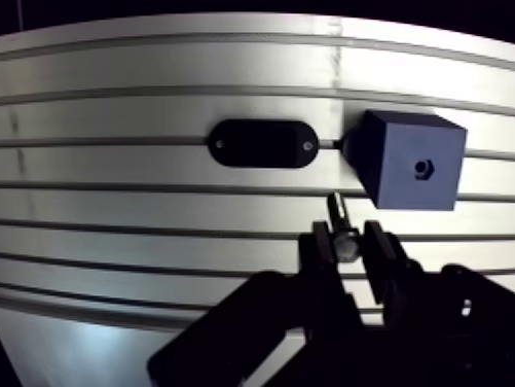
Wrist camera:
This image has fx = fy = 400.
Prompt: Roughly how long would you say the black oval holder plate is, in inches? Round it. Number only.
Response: 4

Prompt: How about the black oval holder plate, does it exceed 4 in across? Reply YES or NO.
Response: NO.

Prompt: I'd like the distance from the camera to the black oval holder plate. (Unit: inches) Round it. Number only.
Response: 14

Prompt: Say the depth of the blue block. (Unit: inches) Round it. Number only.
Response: 12

